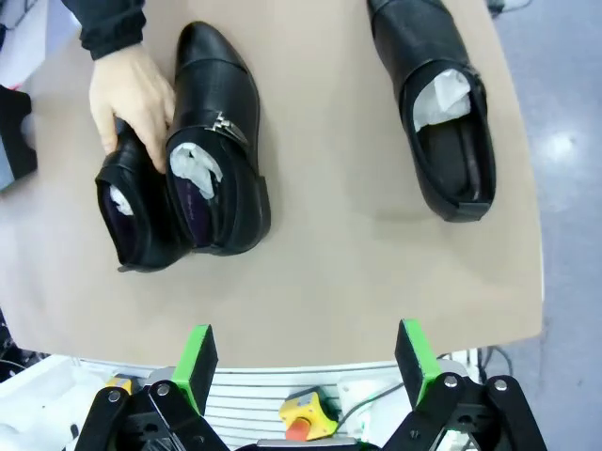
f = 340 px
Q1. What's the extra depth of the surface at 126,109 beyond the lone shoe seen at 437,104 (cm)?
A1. 6.4 cm

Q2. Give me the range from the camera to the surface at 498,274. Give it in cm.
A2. 32.5 cm

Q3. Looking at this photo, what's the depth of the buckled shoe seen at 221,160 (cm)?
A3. 29.9 cm

